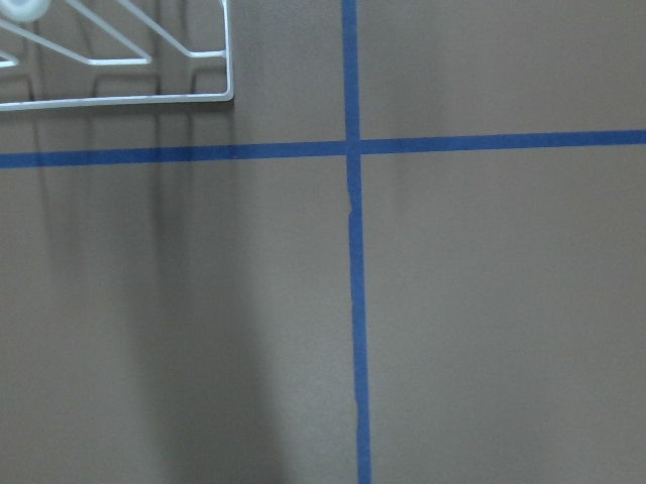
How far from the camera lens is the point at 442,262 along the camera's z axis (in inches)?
13.08

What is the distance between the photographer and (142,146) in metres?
0.320

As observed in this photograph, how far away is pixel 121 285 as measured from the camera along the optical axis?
0.330 m

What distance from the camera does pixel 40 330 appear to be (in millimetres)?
332

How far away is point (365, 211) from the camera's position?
0.328 m

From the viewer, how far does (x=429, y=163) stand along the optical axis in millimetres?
325

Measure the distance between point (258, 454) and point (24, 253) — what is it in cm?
22.0

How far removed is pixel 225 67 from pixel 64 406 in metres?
0.269

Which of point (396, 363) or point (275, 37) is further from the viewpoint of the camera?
point (396, 363)

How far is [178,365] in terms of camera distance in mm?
336

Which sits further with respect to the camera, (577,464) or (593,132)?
(577,464)

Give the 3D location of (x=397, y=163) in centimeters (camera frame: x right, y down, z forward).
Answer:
(5.1, -5.3, 32.5)

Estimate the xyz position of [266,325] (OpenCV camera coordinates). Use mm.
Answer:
(-41, 61, 334)

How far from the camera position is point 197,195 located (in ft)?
1.064

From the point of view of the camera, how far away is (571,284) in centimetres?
33.6

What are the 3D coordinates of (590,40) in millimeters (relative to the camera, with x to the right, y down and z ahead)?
(183, -137, 320)

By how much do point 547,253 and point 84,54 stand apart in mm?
348

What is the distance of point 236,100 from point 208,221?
85 millimetres

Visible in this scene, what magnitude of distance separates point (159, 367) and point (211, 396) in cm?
4.3

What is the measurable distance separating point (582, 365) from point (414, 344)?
12.6 centimetres
